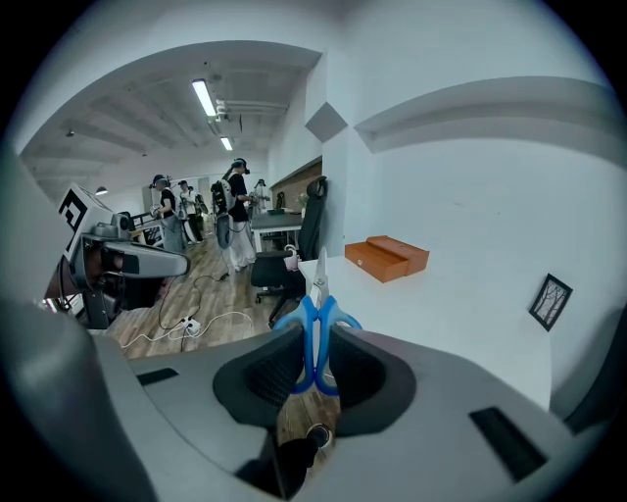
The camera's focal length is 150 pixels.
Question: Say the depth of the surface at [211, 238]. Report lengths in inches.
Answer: 160.6 inches.

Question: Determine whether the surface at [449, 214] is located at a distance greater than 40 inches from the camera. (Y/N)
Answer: N.

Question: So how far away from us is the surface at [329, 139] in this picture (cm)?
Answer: 101.7 centimeters.

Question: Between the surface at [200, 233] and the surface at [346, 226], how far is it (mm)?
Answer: 4342 millimeters.

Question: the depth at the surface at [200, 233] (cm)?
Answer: 357.2 centimeters.

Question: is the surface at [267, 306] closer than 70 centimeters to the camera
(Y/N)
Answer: N.

